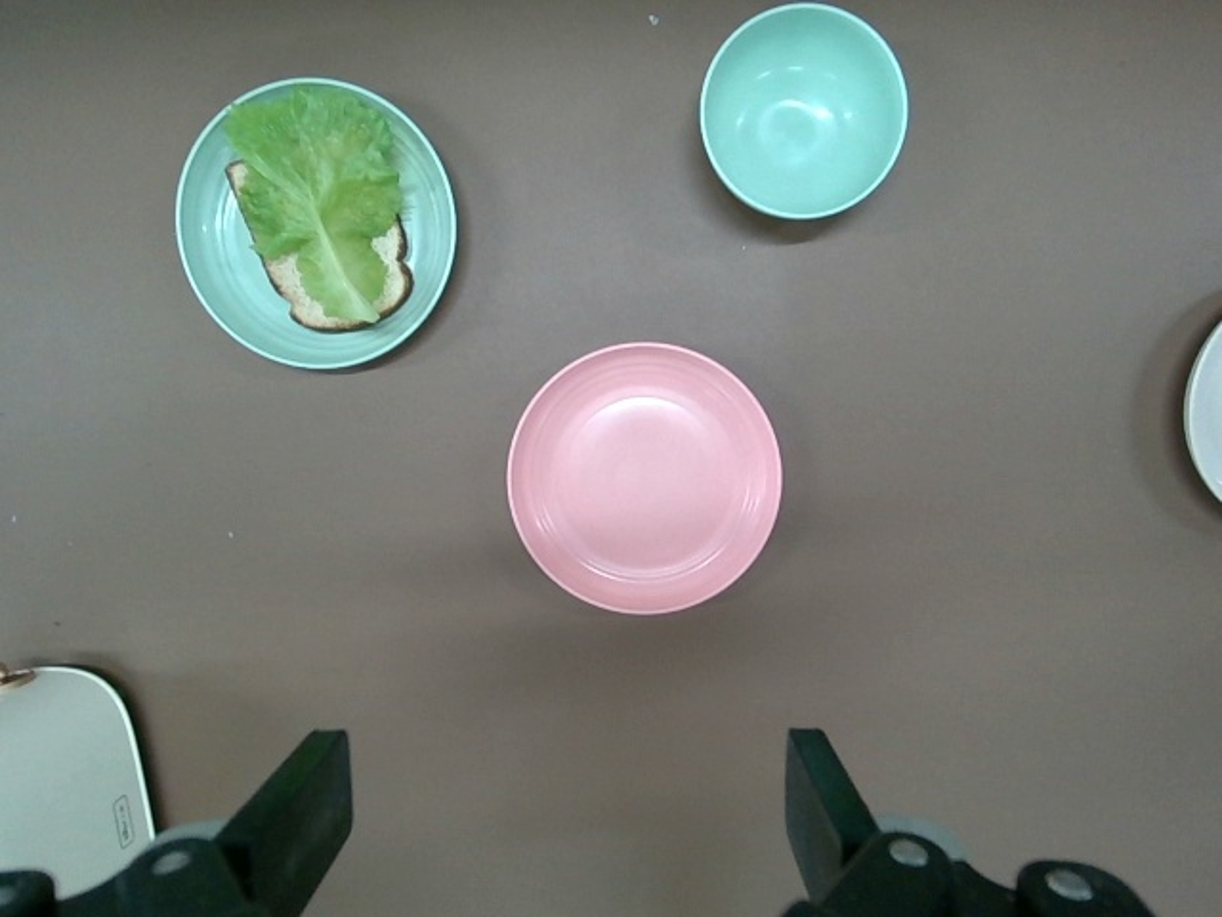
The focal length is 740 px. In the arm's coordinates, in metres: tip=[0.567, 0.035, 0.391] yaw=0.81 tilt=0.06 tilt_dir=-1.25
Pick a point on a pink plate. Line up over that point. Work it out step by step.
Pink plate: at (642, 453)
Going straight down, the gripper lands at: (618, 475)
Gap right in the picture ≈ 0.018 m
Gap up in the picture ≈ 0.016 m
Picture right, in the arm's axes = (cos(yaw), sin(yaw)) = (cos(0.81), sin(0.81)) = (0.689, 0.724)
Picture up, in the arm's axes = (-sin(yaw), cos(yaw)) = (-0.724, 0.689)
Move = gap right · picture right + gap up · picture up = 0.018 · (0.689, 0.724) + 0.016 · (-0.724, 0.689) = (0.001, 0.024) m
Target = tip + move = (0.567, 0.035) + (0.001, 0.024) = (0.568, 0.059) m
Length of the move = √(0.001² + 0.024²) = 0.024 m
Lined up already (within 0.02 m)? 0.024 ≥ 0.02, so no
